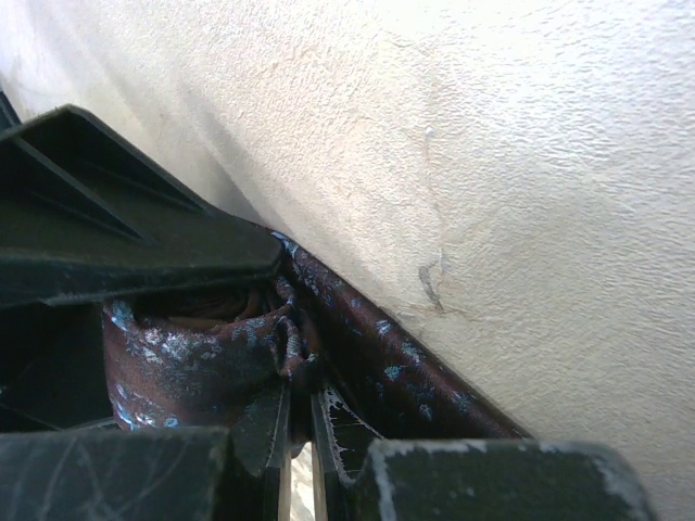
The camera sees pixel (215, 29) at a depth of 0.139 meters.
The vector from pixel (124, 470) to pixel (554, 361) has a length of 0.086 meters.
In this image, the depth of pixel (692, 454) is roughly 0.083 meters.
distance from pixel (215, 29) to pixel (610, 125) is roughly 0.113 meters
